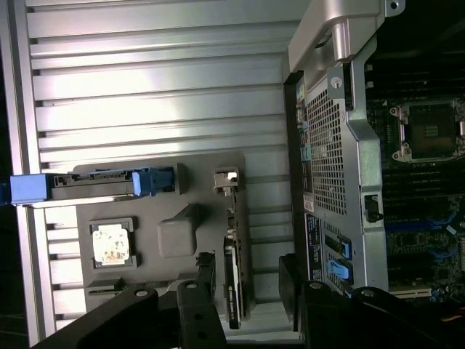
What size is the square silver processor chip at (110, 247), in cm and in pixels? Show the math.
Real size ≈ 4.9 cm
Opposite edges: (109, 225), (112, 265)
Apparent size = sqrt((112 - 109)^2 + (265 - 225)^2) = 40 px
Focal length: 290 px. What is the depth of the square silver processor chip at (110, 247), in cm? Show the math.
Depth = focal length * real size / apparent size = 290 * 4.9 / 40 = 35.5 cm
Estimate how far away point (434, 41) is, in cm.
31.4
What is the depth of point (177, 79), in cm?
36.6
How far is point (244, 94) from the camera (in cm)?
36.7
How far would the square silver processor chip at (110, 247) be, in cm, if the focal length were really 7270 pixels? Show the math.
Depth = focal length * real size / apparent size = 7270 * 4.9 / 40 = 890.6 cm
